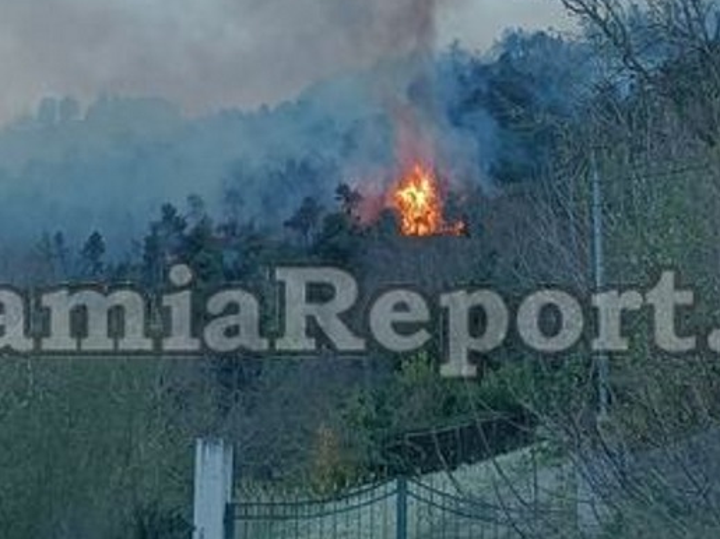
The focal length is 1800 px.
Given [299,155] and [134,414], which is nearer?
[134,414]

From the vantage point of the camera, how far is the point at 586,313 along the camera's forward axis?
10.6m

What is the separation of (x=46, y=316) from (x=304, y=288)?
344 centimetres

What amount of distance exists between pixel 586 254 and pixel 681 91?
15.5 ft

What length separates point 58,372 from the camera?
20008 millimetres

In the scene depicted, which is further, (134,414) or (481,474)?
(134,414)

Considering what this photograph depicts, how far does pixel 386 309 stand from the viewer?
21137mm

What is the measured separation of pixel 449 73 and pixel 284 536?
23.5 meters

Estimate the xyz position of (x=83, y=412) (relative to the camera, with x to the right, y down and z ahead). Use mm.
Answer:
(-2975, 1540, 19353)

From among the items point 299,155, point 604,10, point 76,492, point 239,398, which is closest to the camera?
point 604,10

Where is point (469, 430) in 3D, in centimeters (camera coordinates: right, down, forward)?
(119, 176, 1964)

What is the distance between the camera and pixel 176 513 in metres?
18.2

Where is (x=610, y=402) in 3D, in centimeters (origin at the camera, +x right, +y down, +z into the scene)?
(143, 76, 1024)

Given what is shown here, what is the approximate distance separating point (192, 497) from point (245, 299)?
613cm

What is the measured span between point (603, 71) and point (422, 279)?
7.61 meters

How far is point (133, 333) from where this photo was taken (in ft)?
68.3

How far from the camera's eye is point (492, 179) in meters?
32.8

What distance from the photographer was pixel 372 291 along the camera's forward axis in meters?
22.8

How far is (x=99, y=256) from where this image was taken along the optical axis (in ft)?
120

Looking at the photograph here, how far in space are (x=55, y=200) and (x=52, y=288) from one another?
2383cm

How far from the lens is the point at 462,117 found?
123 feet

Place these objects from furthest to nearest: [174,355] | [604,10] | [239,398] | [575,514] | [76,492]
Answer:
[239,398]
[174,355]
[76,492]
[604,10]
[575,514]

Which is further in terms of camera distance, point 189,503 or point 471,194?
point 471,194
